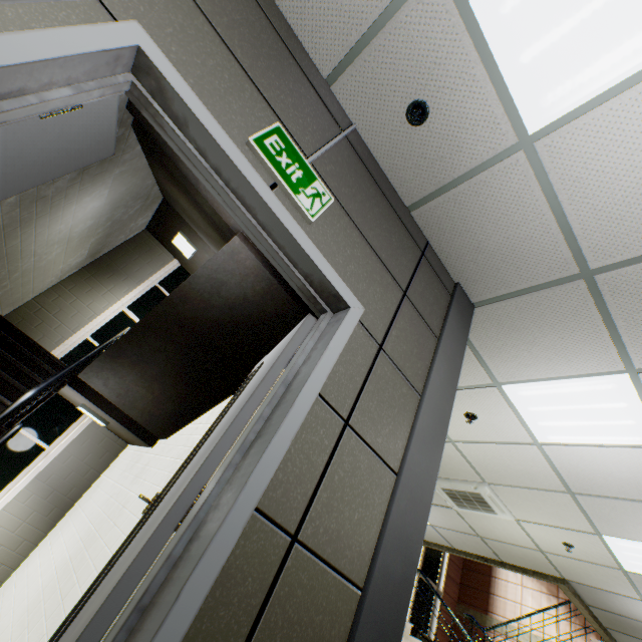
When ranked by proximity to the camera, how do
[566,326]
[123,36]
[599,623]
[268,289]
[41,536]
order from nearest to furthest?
1. [123,36]
2. [566,326]
3. [268,289]
4. [41,536]
5. [599,623]

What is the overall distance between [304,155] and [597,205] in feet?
5.76

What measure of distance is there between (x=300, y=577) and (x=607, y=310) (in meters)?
2.61

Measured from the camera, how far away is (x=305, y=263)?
1.61m

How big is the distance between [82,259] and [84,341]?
1.57 metres

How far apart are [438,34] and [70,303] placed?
22.8 feet

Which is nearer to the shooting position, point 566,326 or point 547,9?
point 547,9

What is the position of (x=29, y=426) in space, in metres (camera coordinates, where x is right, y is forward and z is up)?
(-4.90, 5.39, -1.78)

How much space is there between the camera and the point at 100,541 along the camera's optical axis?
358 cm

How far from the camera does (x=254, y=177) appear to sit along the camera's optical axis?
4.77 feet

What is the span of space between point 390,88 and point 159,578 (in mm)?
2599

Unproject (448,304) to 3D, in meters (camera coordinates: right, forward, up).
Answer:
(0.99, 2.49, 0.13)

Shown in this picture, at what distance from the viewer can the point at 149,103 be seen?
136 cm

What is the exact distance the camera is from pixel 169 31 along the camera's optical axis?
1.37 metres

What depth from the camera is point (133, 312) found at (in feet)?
22.5

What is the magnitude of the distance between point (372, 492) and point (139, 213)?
255 inches

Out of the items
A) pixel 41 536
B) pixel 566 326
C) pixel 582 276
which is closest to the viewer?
pixel 582 276

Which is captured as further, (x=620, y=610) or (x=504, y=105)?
(x=620, y=610)

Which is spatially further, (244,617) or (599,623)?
(599,623)

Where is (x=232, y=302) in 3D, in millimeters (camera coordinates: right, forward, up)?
(-1039, 3756, 217)

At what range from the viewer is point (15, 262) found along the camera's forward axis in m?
4.05

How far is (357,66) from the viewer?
77.8 inches

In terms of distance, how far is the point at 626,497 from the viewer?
3.49 meters
